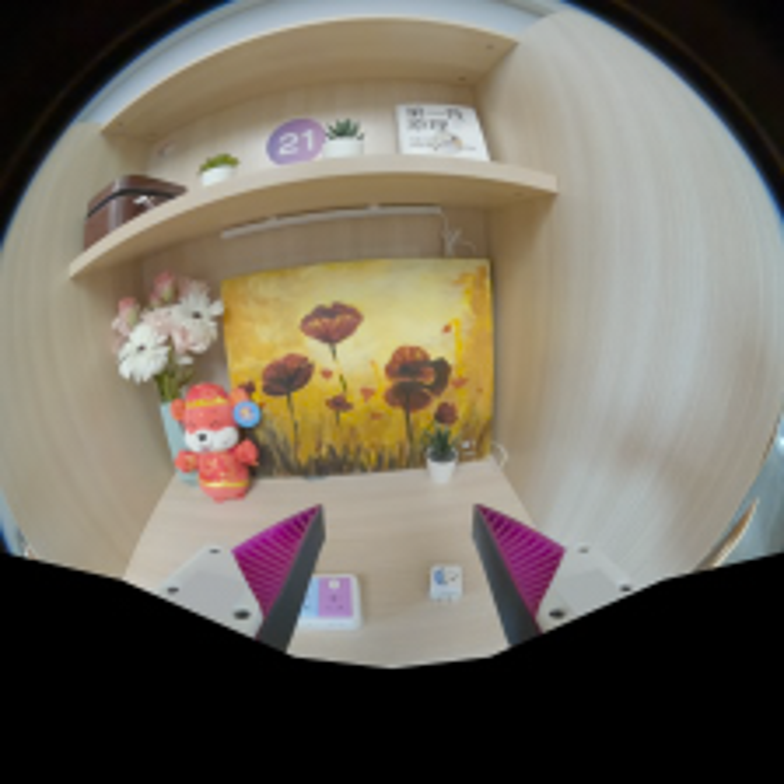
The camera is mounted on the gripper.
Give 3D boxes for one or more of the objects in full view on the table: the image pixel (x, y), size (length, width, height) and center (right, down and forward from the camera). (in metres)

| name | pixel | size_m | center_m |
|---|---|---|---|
| small white box | [446, 582] | [0.044, 0.038, 0.026] | [0.074, 0.260, 0.351] |

